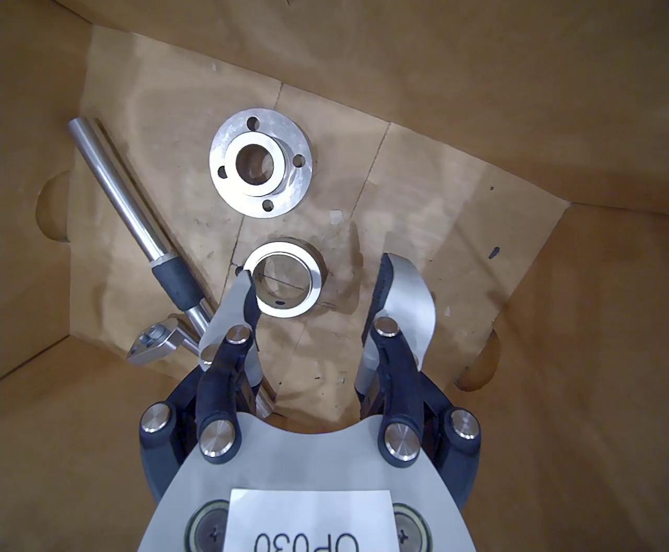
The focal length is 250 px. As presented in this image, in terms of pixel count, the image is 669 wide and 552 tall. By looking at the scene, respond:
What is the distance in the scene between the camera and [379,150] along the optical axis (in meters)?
0.455

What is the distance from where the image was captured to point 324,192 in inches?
19.08

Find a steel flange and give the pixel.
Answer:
(261, 163)

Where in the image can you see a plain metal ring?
(285, 285)
